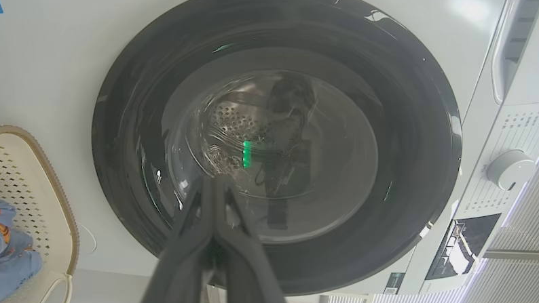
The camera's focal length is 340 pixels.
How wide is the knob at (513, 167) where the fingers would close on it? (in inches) 2.0 inches
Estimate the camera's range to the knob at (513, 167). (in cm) 41.1 centimetres
